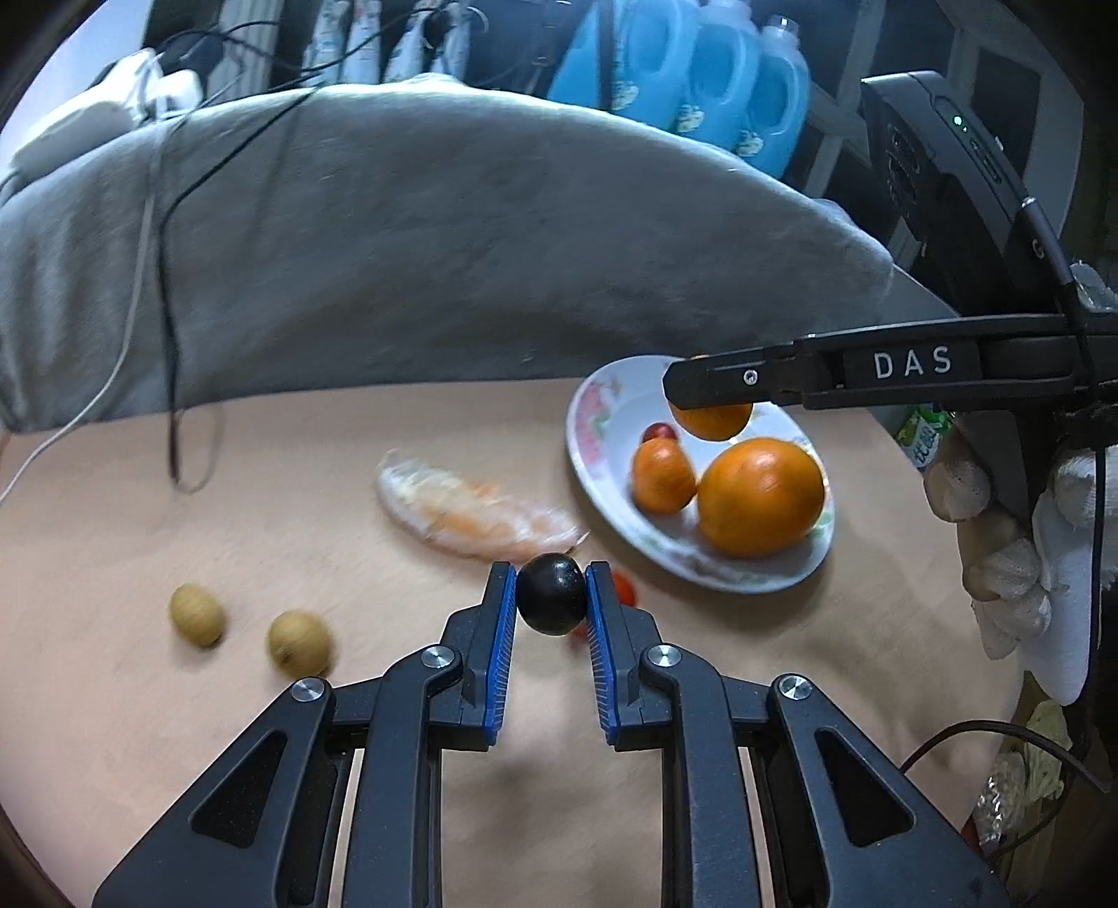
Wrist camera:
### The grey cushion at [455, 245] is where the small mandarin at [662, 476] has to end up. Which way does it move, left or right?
left

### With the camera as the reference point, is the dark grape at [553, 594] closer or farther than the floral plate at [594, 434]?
closer

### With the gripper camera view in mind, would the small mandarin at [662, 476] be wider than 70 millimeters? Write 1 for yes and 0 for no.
0

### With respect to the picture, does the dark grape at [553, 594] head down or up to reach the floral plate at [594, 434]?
up

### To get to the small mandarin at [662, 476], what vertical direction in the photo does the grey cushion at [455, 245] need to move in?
down

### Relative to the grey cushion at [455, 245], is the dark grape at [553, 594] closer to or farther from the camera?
closer

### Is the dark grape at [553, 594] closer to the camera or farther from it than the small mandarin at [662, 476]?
closer

